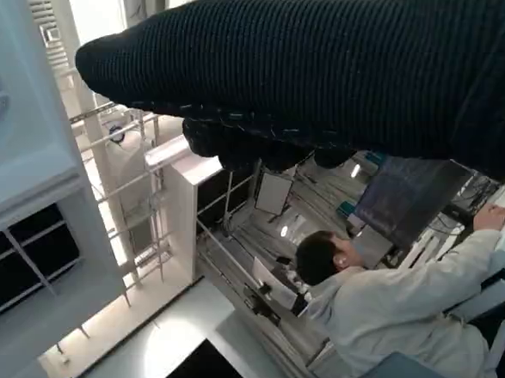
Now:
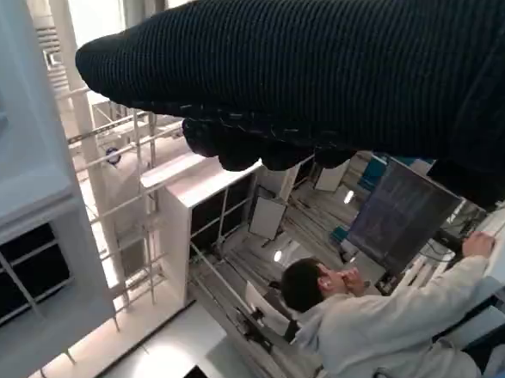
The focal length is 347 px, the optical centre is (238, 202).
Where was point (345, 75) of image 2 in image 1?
on the gripper
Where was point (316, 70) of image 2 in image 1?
on the gripper
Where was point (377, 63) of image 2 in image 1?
on the gripper
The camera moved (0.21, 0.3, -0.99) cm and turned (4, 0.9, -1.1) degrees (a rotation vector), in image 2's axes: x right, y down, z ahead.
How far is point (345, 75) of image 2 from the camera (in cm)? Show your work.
Same point in image 1: it moves with the camera, so can't triangulate
Estimated depth ≈ 6.1 cm
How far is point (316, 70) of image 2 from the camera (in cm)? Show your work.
Same point in image 1: it moves with the camera, so can't triangulate
Estimated depth ≈ 6.3 cm
